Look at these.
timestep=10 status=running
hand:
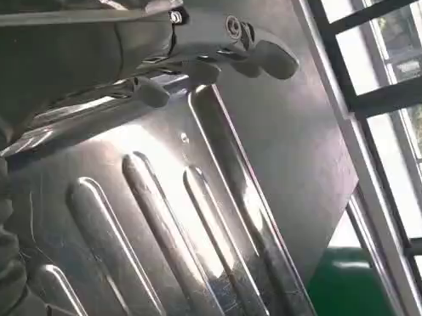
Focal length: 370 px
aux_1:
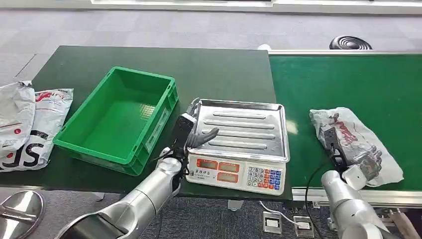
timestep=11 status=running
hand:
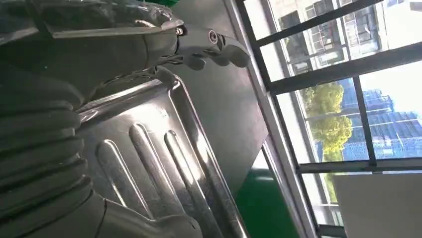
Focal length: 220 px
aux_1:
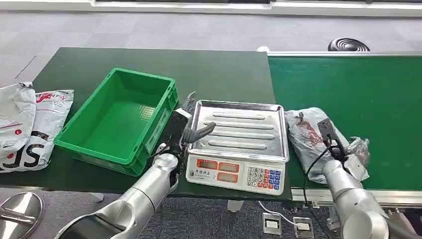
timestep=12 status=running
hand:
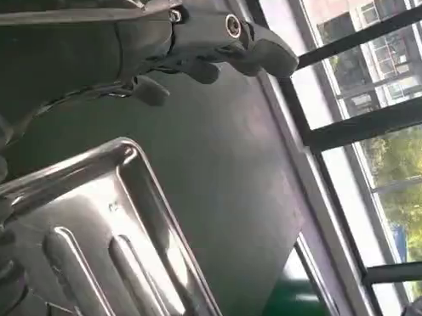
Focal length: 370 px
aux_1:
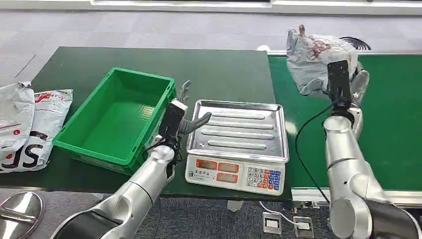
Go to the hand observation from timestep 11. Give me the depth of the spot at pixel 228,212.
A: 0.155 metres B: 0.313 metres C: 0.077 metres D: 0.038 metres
B

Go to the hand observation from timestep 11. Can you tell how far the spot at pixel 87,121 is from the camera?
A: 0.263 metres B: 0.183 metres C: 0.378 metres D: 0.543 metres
B

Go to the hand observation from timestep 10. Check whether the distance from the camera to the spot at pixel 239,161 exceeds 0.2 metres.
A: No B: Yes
B

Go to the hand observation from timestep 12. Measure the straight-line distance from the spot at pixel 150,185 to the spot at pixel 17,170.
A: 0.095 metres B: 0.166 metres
A

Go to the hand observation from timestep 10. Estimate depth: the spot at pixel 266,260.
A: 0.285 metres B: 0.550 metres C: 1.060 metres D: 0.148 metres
A

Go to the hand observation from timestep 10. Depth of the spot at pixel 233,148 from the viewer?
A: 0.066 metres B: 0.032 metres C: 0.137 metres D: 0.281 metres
D

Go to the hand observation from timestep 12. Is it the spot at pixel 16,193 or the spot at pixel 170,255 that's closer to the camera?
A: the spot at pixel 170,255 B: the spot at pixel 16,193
B

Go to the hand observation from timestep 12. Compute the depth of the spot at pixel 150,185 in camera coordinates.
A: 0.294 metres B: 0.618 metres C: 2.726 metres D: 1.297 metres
A

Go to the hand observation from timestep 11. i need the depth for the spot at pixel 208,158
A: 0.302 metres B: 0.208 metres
A

